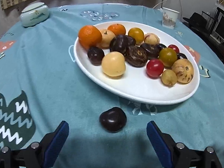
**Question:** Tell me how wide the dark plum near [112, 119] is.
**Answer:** approx. 31 millimeters

